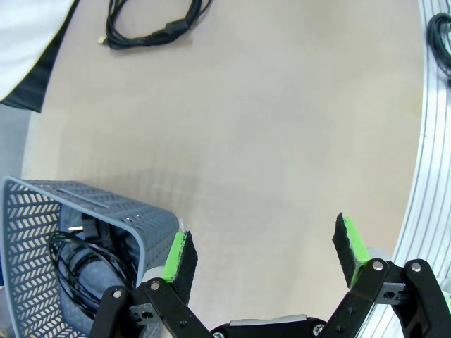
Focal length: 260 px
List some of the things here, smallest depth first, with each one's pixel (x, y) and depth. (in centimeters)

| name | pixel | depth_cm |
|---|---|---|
| gray plastic basket | [32, 210] | 28.8 |
| black cable | [173, 30] | 30.0 |
| black cable | [69, 254] | 34.6 |

